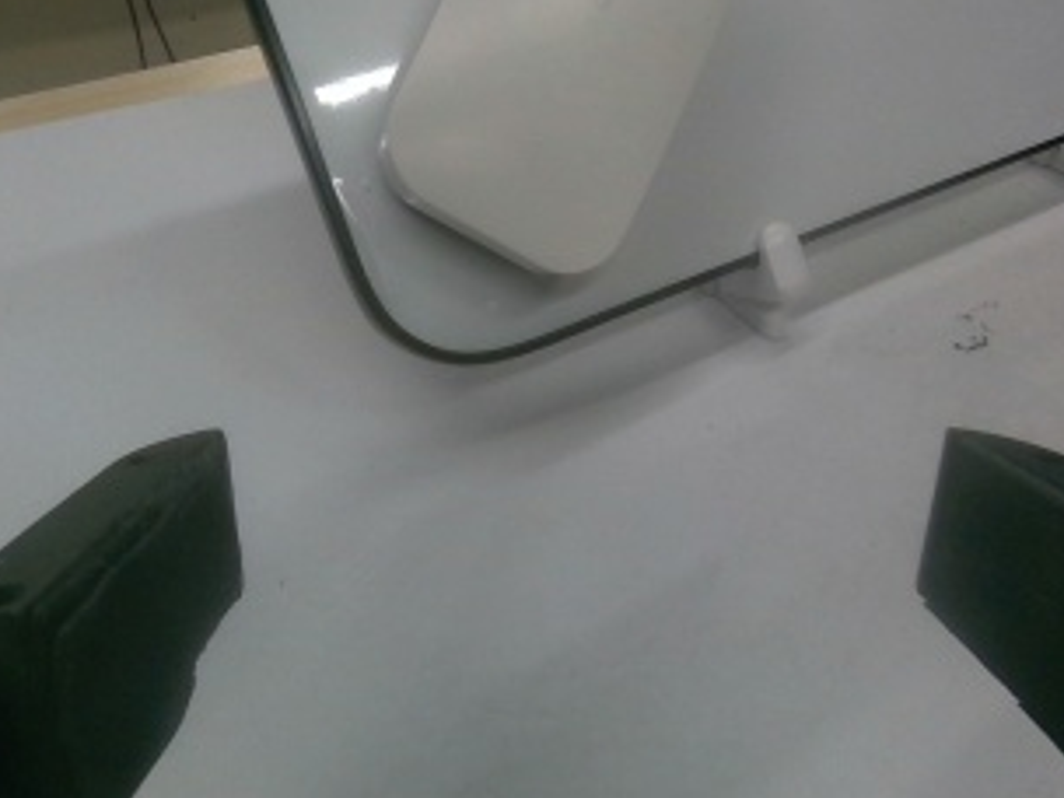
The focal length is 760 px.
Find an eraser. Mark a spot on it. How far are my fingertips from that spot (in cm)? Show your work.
Where the fingertips would meet: at (565, 463), depth: about 11.4 cm
Eraser: at (547, 134), depth: about 17.6 cm
Ahead = object depth - fingertip depth = 17.6 - 11.4 = 6.2 cm
Right of the fingertips: about 0.1 cm
Down from the fingertips: about -7.2 cm
Distance = sqrt(ahead^2 + right^2 + down^2) = sqrt(6.2^2 + 0.1^2 + (-7.2)^2) = 9.5 cm
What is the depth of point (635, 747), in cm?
16.0
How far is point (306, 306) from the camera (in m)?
0.255
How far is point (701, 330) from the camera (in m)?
0.242
